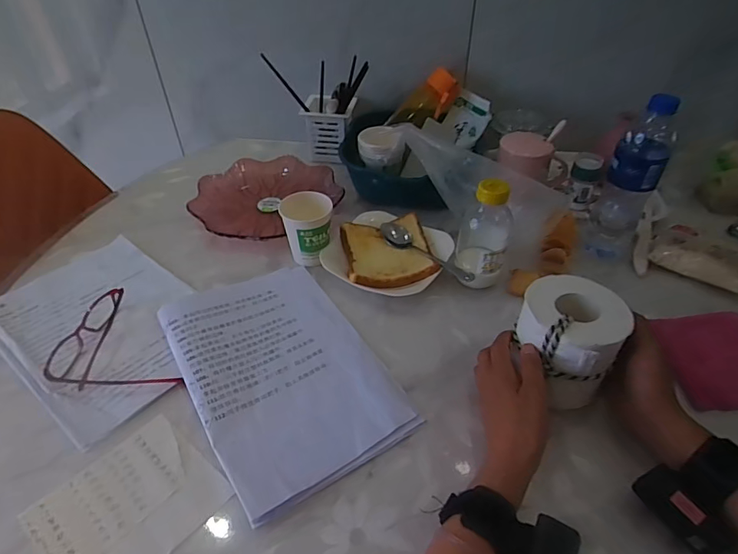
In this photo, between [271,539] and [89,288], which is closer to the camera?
[271,539]

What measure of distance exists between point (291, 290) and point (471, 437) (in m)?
0.29

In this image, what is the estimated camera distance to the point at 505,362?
1.457ft

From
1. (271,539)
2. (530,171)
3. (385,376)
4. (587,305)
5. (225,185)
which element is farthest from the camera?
(225,185)

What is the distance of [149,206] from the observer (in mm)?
739

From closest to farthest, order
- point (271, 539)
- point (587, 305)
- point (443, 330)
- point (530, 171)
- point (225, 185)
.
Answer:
point (271, 539) → point (587, 305) → point (443, 330) → point (530, 171) → point (225, 185)

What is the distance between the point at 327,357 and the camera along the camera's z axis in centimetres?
52.4

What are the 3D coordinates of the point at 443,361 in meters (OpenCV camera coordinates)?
(0.087, 0.100, 0.530)

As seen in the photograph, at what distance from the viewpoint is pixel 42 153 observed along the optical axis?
2.441 feet

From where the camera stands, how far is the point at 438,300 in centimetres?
60.1

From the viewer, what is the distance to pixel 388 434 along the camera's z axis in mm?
449

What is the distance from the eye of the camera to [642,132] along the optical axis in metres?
0.51

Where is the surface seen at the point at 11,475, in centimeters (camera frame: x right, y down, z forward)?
(-33.5, 18.6, 42.3)

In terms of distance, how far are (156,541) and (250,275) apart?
1.125 ft

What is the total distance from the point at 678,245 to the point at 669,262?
0.93 inches

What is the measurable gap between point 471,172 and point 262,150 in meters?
0.46

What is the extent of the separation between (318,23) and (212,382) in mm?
672

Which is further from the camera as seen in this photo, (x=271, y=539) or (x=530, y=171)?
(x=530, y=171)

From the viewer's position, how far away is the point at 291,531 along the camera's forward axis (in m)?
0.39

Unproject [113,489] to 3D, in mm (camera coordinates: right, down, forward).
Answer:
(-233, 194, 412)

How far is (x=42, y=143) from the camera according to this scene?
2.464 ft

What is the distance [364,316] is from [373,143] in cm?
27.0
